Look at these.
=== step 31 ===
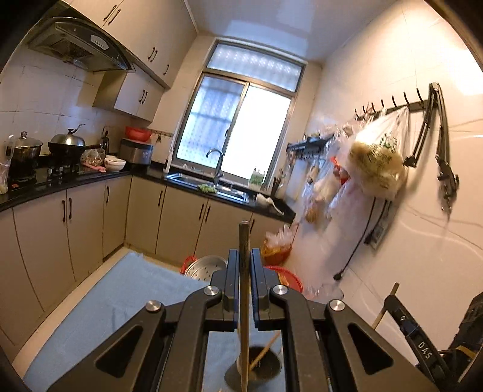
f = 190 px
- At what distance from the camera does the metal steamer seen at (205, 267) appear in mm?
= 918
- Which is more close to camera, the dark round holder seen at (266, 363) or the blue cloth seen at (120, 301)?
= dark round holder
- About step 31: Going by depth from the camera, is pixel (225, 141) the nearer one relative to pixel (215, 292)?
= No
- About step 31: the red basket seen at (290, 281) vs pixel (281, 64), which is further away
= pixel (281, 64)
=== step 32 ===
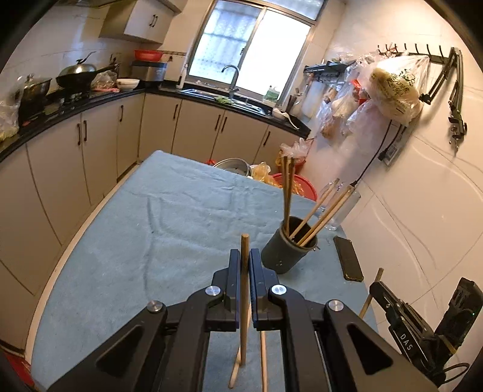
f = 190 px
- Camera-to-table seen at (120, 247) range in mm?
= 278
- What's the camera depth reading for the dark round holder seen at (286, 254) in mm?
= 324
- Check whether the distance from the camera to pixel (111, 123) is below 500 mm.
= No
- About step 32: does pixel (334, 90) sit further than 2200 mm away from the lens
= No
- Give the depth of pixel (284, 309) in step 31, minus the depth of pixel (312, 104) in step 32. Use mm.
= -1303
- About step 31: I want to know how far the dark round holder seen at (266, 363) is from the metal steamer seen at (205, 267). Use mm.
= 706
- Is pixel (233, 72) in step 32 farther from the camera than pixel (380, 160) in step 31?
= Yes
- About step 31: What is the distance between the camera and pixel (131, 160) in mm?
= 1301
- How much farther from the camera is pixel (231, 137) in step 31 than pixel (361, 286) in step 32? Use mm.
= 1546
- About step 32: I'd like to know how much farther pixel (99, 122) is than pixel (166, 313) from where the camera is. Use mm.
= 730
